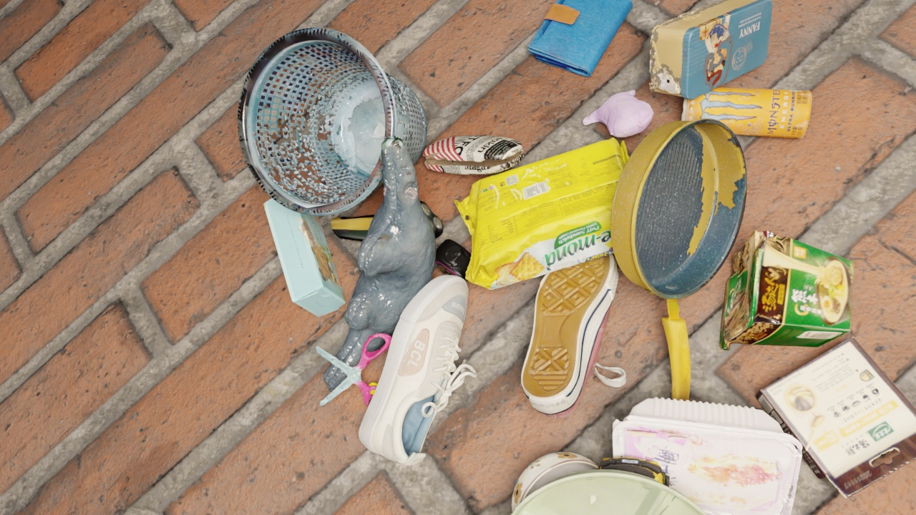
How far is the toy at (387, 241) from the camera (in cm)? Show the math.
Edge pixels: (401, 142), (351, 366)
True size across the line of sight ~ 29.0 cm
Size in pixels = sqrt((401 - 351)**2 + (366 - 142)**2) = 230 px
Focal length ~ 660 px
Depth = focal length * true size / size in pixels = 660 * 29.0 / 230 = 83.2 cm
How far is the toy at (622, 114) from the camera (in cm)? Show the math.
Edge pixels: (582, 122), (653, 112)
True size across the line of sight ~ 9.5 cm
Size in pixels = sqrt((653 - 582)**2 + (122 - 112)**2) = 72 px
Depth = focal length * true size / size in pixels = 660 * 9.5 / 72 = 87.1 cm
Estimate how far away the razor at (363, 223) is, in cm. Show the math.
Edge pixels: (331, 227), (442, 220)
True size across the line of sight ~ 15.7 cm
Size in pixels = sqrt((442 - 331)**2 + (227 - 220)**2) = 111 px
Depth = focal length * true size / size in pixels = 660 * 15.7 / 111 = 93.4 cm
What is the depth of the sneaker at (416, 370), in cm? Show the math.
Edge pixels: (460, 276), (394, 461)
True size across the line of sight ~ 24.1 cm
Size in pixels = sqrt((460 - 394)**2 + (461 - 276)**2) = 196 px
Depth = focal length * true size / size in pixels = 660 * 24.1 / 196 = 81.2 cm
